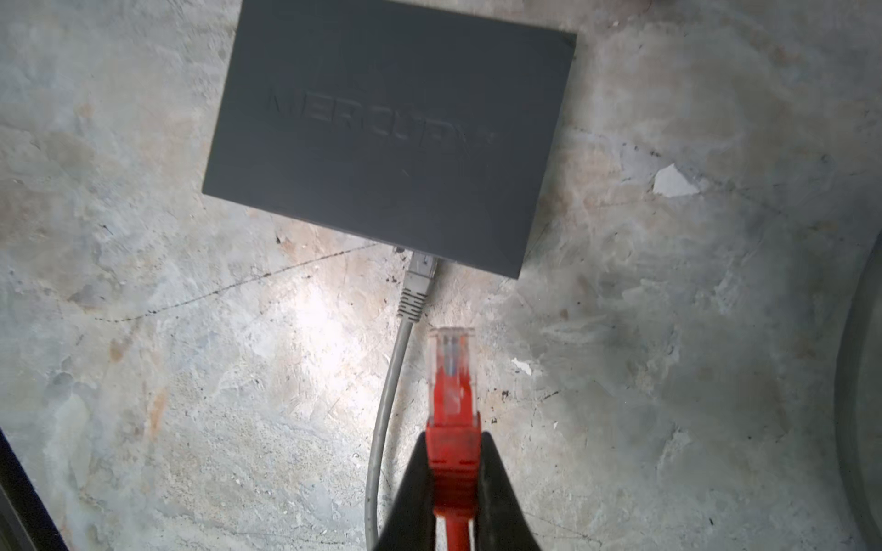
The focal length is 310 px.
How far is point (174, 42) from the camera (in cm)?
18.1
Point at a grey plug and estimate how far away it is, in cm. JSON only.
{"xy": [419, 277], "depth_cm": 14.7}
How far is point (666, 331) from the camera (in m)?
0.15
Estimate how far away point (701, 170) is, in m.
0.15
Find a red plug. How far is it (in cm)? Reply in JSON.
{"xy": [450, 377], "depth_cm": 7.4}
